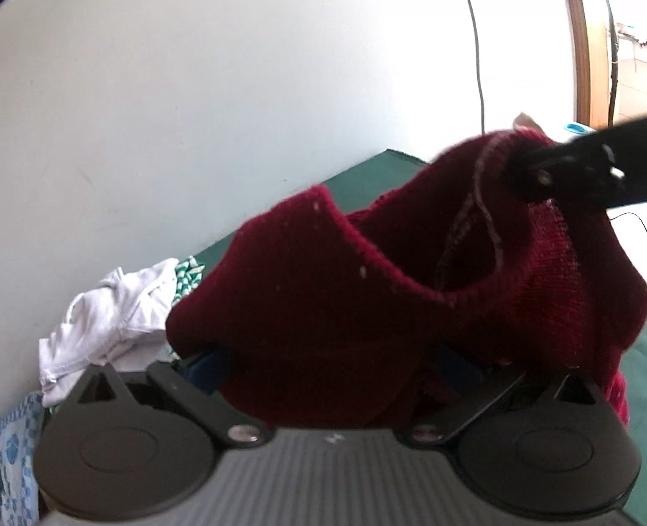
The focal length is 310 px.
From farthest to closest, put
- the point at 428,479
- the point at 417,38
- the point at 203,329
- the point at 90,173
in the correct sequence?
the point at 417,38 > the point at 90,173 > the point at 203,329 > the point at 428,479

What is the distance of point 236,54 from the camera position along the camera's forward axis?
390mm

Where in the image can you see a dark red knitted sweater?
(327, 306)

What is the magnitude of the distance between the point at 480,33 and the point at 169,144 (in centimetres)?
69.0

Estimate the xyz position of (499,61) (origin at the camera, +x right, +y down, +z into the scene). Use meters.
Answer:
(0.421, -0.495, 0.545)

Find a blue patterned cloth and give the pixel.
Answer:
[14, 447]

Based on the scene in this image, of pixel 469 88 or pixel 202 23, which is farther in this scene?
pixel 469 88

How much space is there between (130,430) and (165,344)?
0.289 metres

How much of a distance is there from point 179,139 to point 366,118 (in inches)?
13.14

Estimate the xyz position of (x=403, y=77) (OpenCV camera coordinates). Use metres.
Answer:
(0.151, -0.361, 0.508)

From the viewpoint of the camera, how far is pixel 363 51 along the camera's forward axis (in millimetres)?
457

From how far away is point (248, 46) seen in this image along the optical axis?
389mm

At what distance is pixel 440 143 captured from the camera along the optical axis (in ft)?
2.024

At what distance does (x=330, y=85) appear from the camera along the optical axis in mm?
475

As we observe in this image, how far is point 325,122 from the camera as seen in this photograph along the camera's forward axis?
509 millimetres

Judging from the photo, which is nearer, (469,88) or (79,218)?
(79,218)

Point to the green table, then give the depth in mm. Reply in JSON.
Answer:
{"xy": [378, 177], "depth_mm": 486}

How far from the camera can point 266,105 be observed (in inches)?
17.97

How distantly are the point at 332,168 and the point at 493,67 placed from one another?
0.487 meters

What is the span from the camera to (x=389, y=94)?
520 mm
